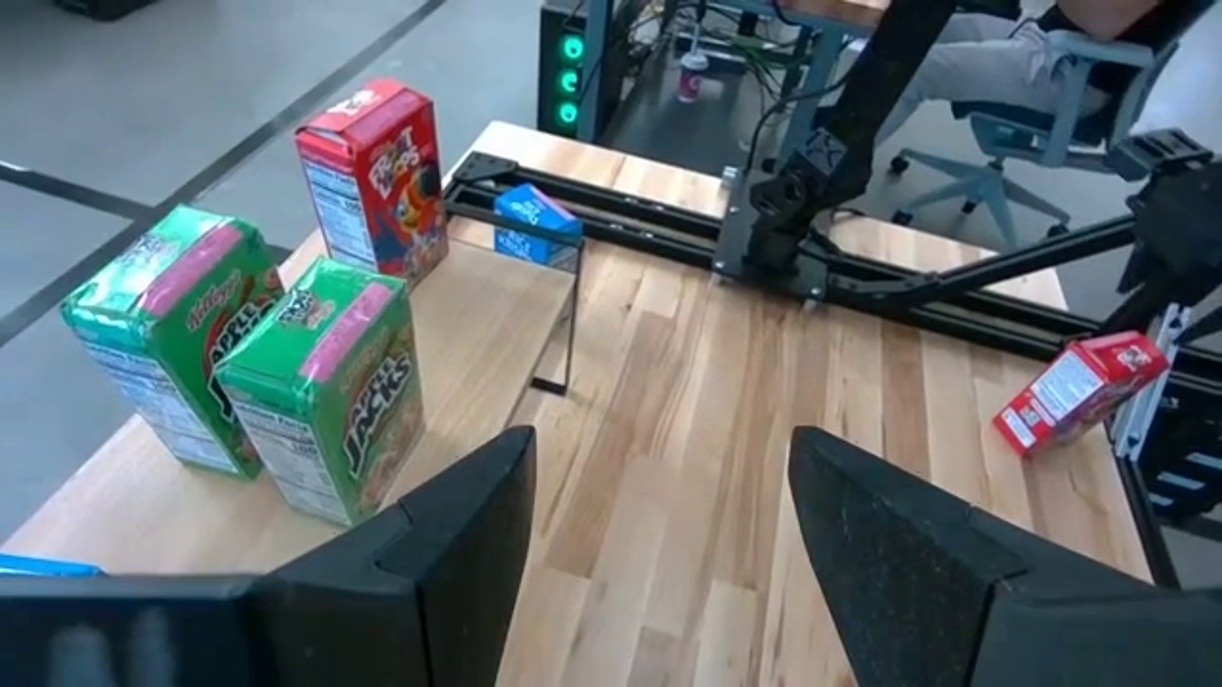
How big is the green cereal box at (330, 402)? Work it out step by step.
Physical size ≈ 9.3 cm
Edges: (269, 469), (409, 317)
Size in the image = √((409 − 269)² + (469 − 317)²) = 207 px
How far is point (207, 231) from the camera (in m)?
0.27
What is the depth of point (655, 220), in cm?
74.2
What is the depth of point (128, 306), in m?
0.24
